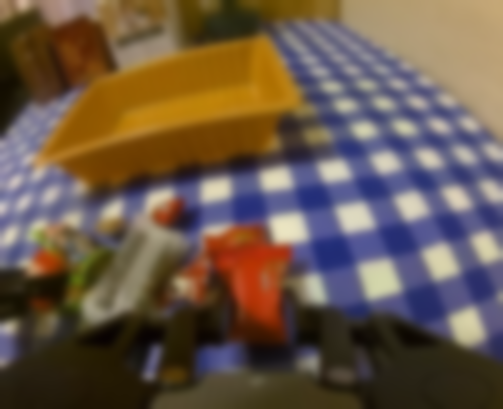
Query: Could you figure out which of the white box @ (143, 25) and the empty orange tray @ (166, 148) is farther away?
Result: the white box
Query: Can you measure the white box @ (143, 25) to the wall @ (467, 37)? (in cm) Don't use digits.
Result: fifty-five centimetres
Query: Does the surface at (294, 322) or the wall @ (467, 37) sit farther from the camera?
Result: the wall @ (467, 37)
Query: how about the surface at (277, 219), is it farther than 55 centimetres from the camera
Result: no
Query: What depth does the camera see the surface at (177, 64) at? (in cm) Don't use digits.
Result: thirty-six centimetres
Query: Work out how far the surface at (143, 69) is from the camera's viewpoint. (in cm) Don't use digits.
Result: thirty-six centimetres
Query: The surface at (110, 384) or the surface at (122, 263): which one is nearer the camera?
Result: the surface at (110, 384)
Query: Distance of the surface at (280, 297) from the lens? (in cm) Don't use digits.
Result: thirteen centimetres
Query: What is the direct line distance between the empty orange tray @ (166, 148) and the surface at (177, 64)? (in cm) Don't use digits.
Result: eighteen centimetres
